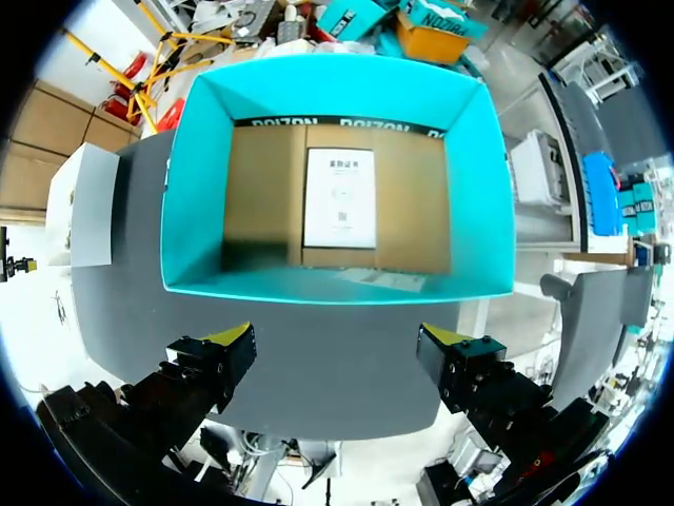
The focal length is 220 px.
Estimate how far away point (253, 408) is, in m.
0.351
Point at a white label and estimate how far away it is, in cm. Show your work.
Pixel: (340, 210)
Edge pixels: (305, 198), (374, 198)
Size in the image = 374 - 305 = 69 px
Actual size ~ 10.9 cm
Distance from the camera = focal length * actual size / size in the image = 220 * 10.9 / 69 = 34.8 cm
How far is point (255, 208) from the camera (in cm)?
34.3
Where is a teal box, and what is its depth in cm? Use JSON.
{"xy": [230, 95], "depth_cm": 24.8}
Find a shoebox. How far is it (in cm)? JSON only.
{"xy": [363, 205], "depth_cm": 34.6}
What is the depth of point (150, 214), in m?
0.342
